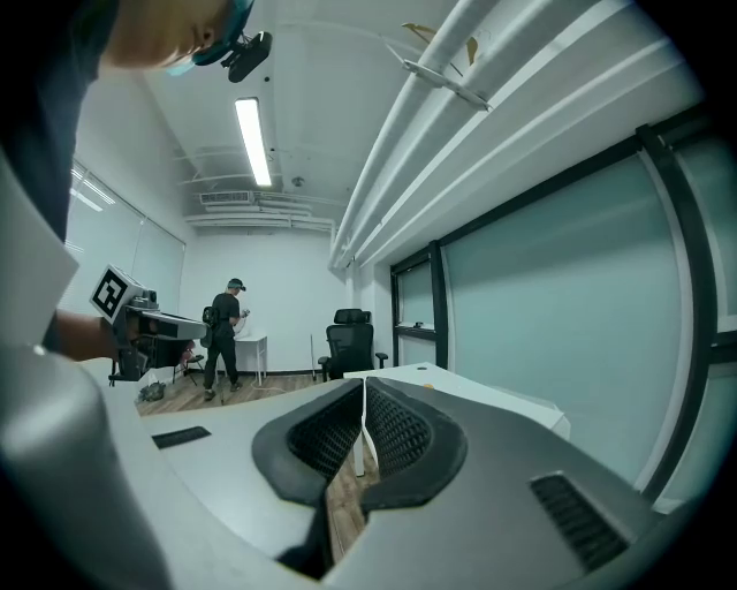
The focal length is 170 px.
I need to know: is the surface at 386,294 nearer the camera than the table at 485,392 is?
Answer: No
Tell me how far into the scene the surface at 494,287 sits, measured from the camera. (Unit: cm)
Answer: About 107.3 cm
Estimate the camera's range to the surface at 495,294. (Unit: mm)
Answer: About 1065 mm
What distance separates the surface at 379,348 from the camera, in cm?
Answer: About 230.4 cm
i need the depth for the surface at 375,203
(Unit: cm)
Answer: About 136.5 cm
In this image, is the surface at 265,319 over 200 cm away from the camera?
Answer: Yes
